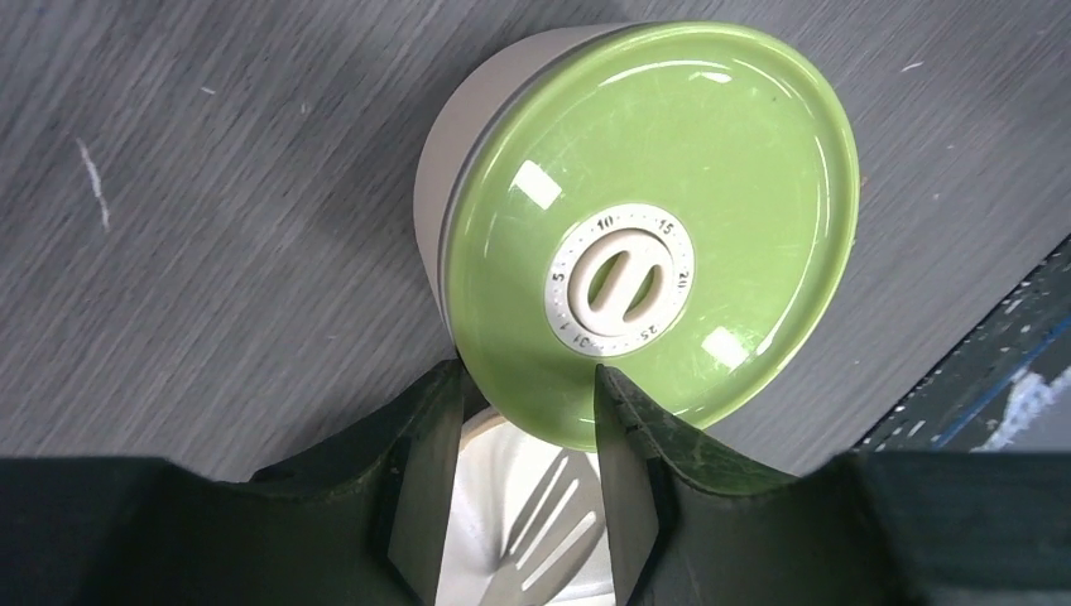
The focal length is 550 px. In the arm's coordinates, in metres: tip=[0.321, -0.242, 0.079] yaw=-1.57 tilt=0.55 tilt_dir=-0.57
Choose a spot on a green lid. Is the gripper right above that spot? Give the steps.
Green lid: at (678, 129)
Going straight down, the gripper lands at: (526, 371)
Error right in the picture ≈ 0.033 m
Error up in the picture ≈ 0.064 m
Picture right, in the arm's axes = (cos(yaw), sin(yaw)) = (cos(-1.57), sin(-1.57)) = (0.001, -1.000)
Picture up, in the arm's axes = (-sin(yaw), cos(yaw)) = (1.000, 0.001)
Move = error right × picture right + error up × picture up = 0.033 × (0.001, -1.000) + 0.064 × (1.000, 0.001) = (0.064, -0.033) m
Target = tip + move = (0.321, -0.242) + (0.064, -0.033) = (0.385, -0.275) m
Distance to move = √(0.064² + (-0.033)²) = 0.072 m
Lined up (within 0.02 m)? 0.072 ≥ 0.02, so no
